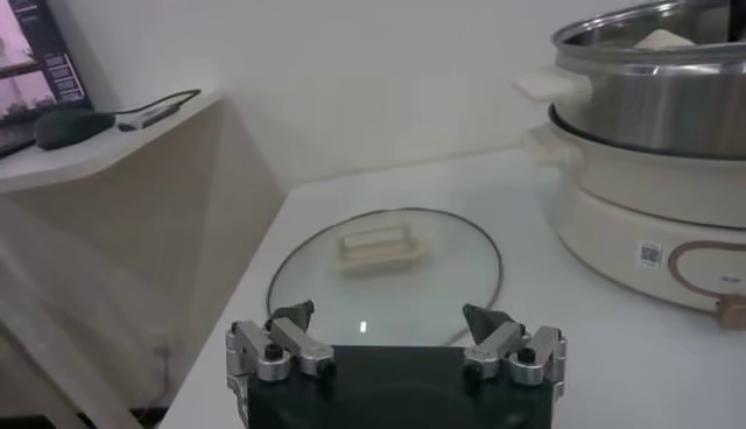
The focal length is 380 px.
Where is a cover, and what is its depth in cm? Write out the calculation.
Pixel: (385, 274)
Endpoints: (274, 274), (500, 277)
Apparent size = √((500 − 274)² + (277 − 274)²) = 226 px
Physical size ≈ 28.5 cm
Distance = focal length × physical size / apparent size = 380 × 28.5 / 226 = 47.9 cm
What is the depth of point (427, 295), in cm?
41.8
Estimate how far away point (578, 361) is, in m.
0.32
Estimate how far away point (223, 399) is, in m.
0.36
